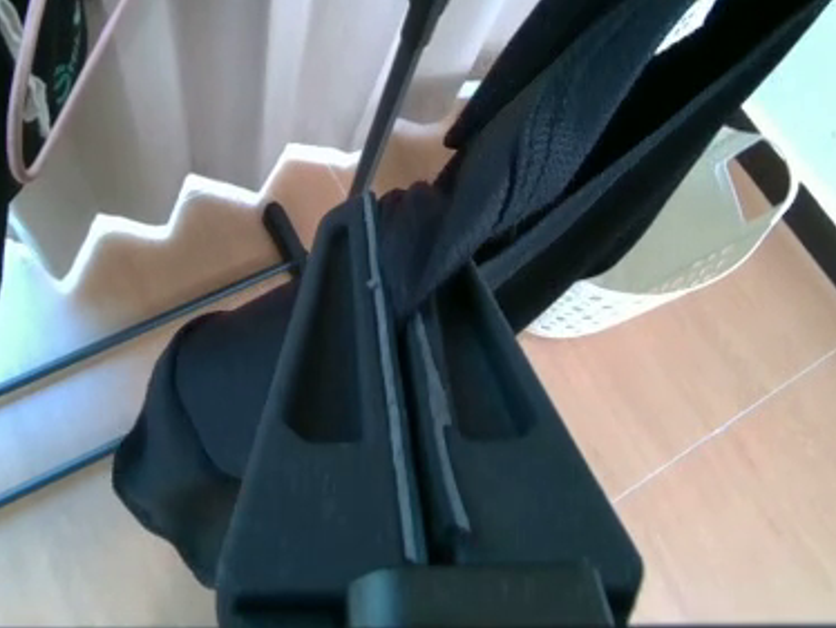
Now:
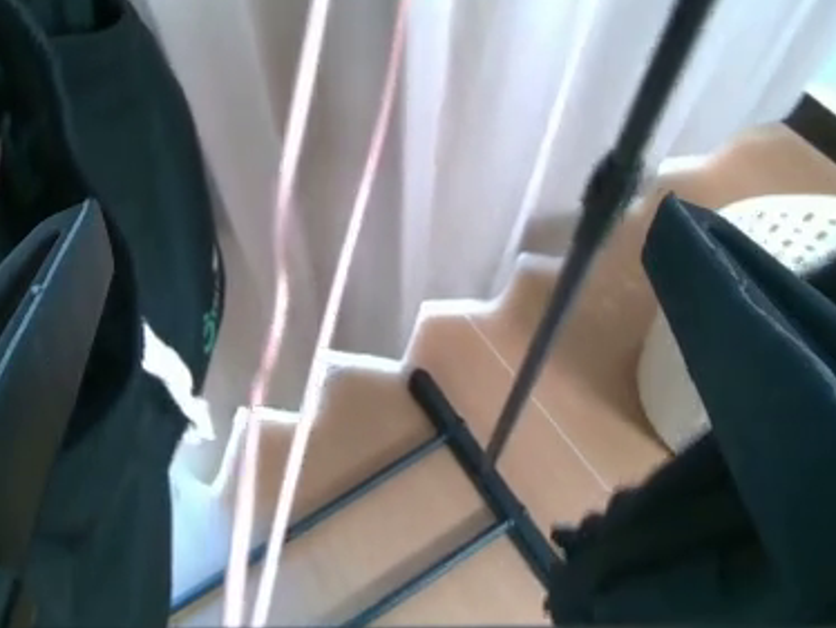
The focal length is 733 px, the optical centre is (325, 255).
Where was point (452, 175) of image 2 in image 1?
[325, 8]
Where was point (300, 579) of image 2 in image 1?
[136, 374]
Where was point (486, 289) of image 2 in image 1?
[348, 140]
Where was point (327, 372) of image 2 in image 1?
[187, 196]
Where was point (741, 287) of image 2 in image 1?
moved
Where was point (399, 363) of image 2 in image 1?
[256, 195]
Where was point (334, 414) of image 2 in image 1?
[187, 237]
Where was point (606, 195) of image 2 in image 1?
out of view
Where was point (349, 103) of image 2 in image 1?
out of view
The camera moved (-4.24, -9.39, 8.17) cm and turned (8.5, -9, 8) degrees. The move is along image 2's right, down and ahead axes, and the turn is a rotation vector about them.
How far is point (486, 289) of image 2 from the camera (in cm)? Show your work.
Same point in image 1: (348, 140)
Lens distortion: small
Corrected for the turn = (348, 140) rotated by (-8.5, 9, -8) degrees = (455, 238)
Shift in y = 238 - 289 = -51 px
Pixels from centre = 238 - 255 = -17 px
Depth = (focal length × move down - pixels from centre × move ahead) / shift = (733 × (-9.39) - (-17) × 8.17) / (-51) = (-6882.87 - (-138.89)) / (-51) = -6743.98 / (-51) = 132.2 cm
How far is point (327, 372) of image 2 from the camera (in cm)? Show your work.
Same point in image 1: (187, 196)
Lens distortion: small
Corrected for the turn = (187, 196) rotated by (-8.5, 9, -8) degrees = (304, 316)
Shift in y = 316 - 372 = -56 px
Pixels from centre = 316 - 255 = 61 px
Depth = (focal length × move down - pixels from centre × move ahead) / shift = (733 × (-9.39) - 61 × 8.17) / (-56) = (-6882.87 - 498.37) / (-56) = -7381.24 / (-56) = 131.8 cm
